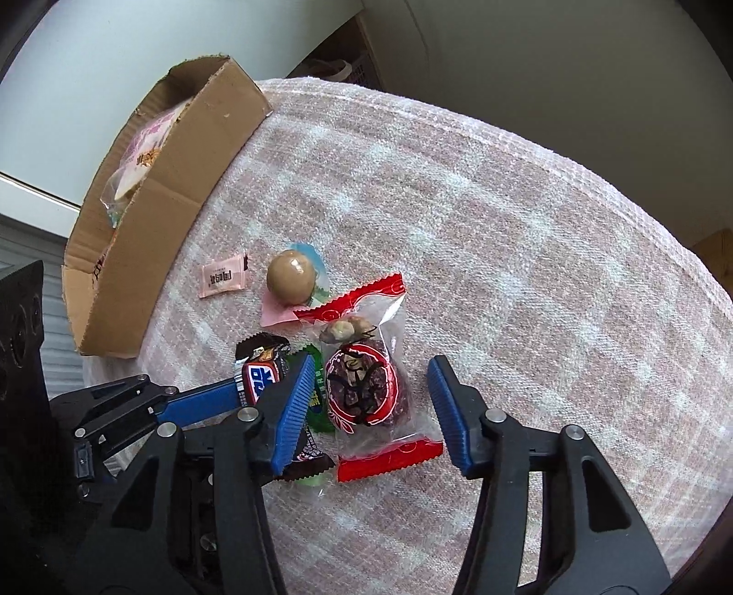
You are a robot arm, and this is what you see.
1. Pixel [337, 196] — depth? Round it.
Its depth is about 0.15 m.
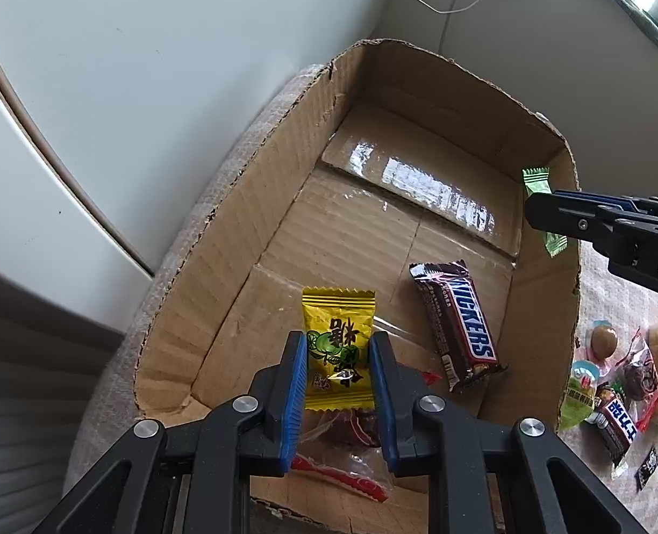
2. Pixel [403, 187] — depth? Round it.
Its depth is about 0.21 m.
